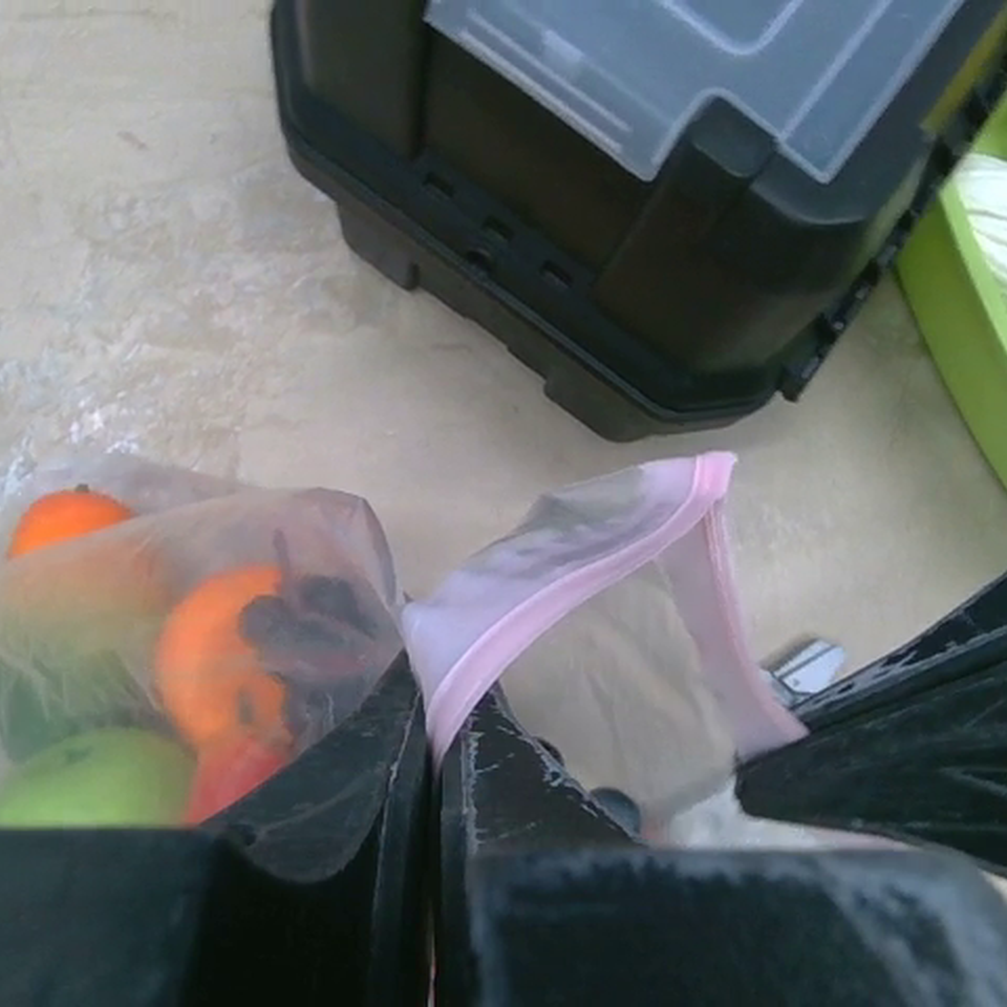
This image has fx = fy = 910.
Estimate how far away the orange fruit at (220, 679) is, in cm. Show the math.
Physical span ≈ 6.3 cm
Opposite edges: (215, 576), (224, 741)
Apparent span = √((224 - 215)² + (741 - 576)²) = 165 px
Distance = focal length × physical span / apparent span = 910 × 6.3 / 165 = 34.7 cm
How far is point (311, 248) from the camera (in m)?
0.416
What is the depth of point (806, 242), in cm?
22.2
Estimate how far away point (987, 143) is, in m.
0.442
